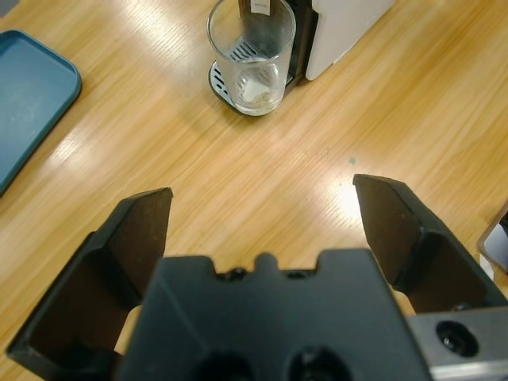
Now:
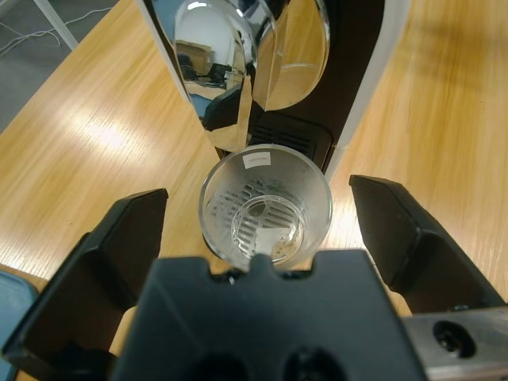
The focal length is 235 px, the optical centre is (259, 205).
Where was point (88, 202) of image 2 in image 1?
[132, 28]
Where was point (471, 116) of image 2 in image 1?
[457, 69]
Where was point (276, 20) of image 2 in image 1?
out of view
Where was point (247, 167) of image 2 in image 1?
[252, 10]
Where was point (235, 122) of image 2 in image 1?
out of view
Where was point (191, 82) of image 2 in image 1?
out of view
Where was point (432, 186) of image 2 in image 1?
[393, 108]
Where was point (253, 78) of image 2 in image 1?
out of view
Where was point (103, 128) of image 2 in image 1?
out of view
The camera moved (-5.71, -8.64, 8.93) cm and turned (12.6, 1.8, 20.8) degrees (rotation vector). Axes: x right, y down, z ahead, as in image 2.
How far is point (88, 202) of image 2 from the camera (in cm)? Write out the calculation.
Match in image 1: (132, 28)
Lens distortion: small
Corrected for the turn = (132, 28) rotated by (-12.6, -1.8, -20.8) degrees = (95, 145)
Disparity in y = 145 − 202 = -57 px
Pixels from centre = 145 − 205 = -60 px
Depth = (focal length × move down − pixels from centre × move ahead) ÷ disparity = (235 × (-8.64) − (-60) × 8.93) ÷ (-57) = (-2030.4 − (-535.8)) ÷ (-57) = -1494.6 ÷ (-57) = 26.2 cm
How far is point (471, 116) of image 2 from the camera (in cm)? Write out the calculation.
Match in image 1: (457, 69)
Lens distortion: small
Corrected for the turn = (457, 69) rotated by (-12.6, -1.8, -20.8) degrees = (379, 82)
Disparity in x = 379 − 471 = -92 px
Pixels from centre = 379 − 259 = 120 px
Depth = (focal length × move right − pixels from centre × move ahead) ÷ disparity = (235 × (-5.71) − 120 × 8.93) ÷ (-92) = (-1341.85 − 1071.6) ÷ (-92) = -2413.45 ÷ (-92) = 26.2 cm
